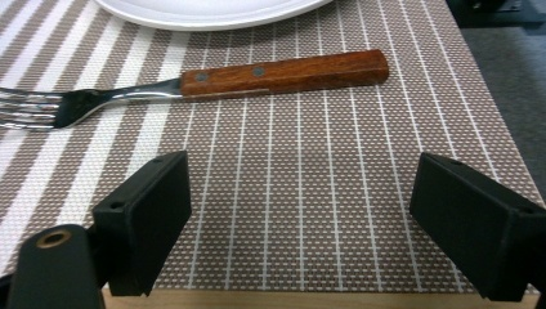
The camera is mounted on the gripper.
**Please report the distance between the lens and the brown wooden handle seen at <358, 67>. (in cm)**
12.8 cm.

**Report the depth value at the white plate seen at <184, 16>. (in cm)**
15.0 cm.

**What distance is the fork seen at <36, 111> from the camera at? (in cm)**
14.0 cm.

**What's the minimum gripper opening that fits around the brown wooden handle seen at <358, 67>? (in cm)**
1.5 cm.

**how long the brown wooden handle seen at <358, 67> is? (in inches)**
3.8 in.

